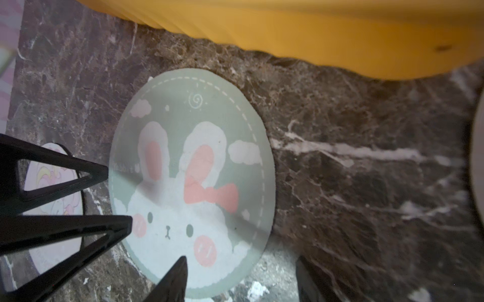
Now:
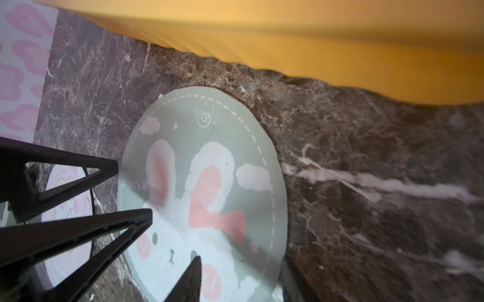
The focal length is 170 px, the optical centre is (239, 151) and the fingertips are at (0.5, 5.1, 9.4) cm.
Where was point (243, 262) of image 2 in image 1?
[236, 229]
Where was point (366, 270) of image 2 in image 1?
[341, 225]
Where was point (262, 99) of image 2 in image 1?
[251, 80]
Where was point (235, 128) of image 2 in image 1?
[226, 108]
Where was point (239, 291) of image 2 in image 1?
[233, 254]
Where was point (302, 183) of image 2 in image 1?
[288, 155]
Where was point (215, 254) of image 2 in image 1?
[210, 225]
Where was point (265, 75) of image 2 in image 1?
[254, 57]
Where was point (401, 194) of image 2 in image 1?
[370, 159]
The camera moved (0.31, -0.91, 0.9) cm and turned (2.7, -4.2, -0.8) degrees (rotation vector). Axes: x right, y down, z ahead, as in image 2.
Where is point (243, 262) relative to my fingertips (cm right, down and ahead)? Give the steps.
Same point in image 1: (236, 229)
Lens distortion: small
Without the rotation = (236, 229) rotated by (-2.7, 4.2, 0.8) degrees = (247, 239)
Parallax in y = 239 − 262 = -23 px
Pixels from centre = 239 − 151 = 88 px
Depth = (focal length × move down − pixels from centre × move ahead) ÷ parallax = (170 × (-0.91) − 88 × 0.9) ÷ (-23) = (-154.7 − 79.2) ÷ (-23) = -233.9 ÷ (-23) = 10.2 cm
Right of the camera ≈ 0.2 cm
Down from the camera ≈ 6.3 cm
Offset = (right, down, depth) − fingertips = (0.2, 6.3, 10.2) − (0.5, 5.1, 9.4) = (-0.3, 1.2, 0.8) cm
Would the fingertips close on that exact spot? maybe
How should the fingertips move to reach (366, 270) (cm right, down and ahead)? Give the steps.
Same point in image 1: (341, 225)
Lens distortion: small
Without the rotation = (341, 225) rotated by (-2.7, 4.2, 0.8) degrees = (360, 240)
Parallax in y = 240 − 270 = -30 px
Pixels from centre = 240 − 151 = 89 px
Depth = (focal length × move down − pixels from centre × move ahead) ÷ parallax = (170 × (-0.91) − 89 × 0.9) ÷ (-30) = (-154.7 − 80.1) ÷ (-30) = -234.8 ÷ (-30) = 7.8 cm
Right of the camera ≈ 5.9 cm
Down from the camera ≈ 5.2 cm
Offset = (right, down, depth) − fingertips = (5.9, 5.2, 7.8) − (0.5, 5.1, 9.4) = (5.4, 0.1, -1.6) cm
Would the fingertips close on that exact spot? no
